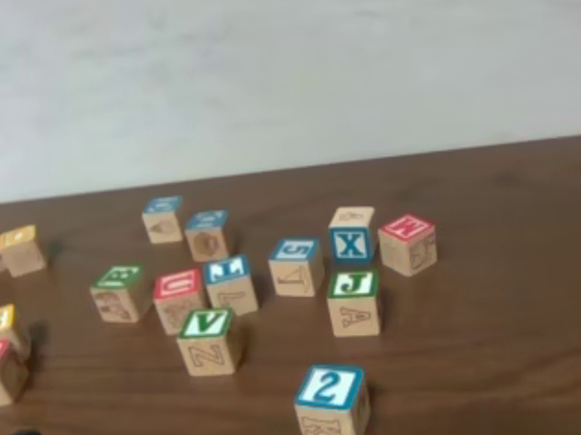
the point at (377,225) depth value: 49.2 centimeters
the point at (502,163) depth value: 55.3 centimeters
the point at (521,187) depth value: 50.5 centimeters
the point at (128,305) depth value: 42.7 centimeters
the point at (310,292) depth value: 41.8 centimeters
